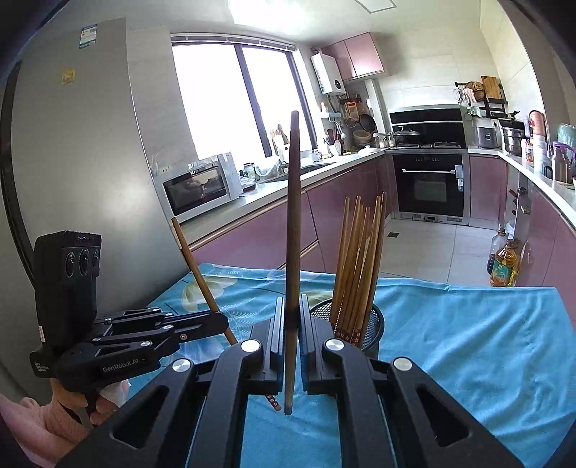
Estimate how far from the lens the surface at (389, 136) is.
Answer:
2193 mm.
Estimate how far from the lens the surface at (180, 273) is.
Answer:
664 mm.
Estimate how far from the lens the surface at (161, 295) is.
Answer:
561 mm.
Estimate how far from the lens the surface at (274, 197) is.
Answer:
1052 mm.
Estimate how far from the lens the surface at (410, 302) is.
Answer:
320 mm.
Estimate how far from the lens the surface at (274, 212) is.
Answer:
1065 mm.
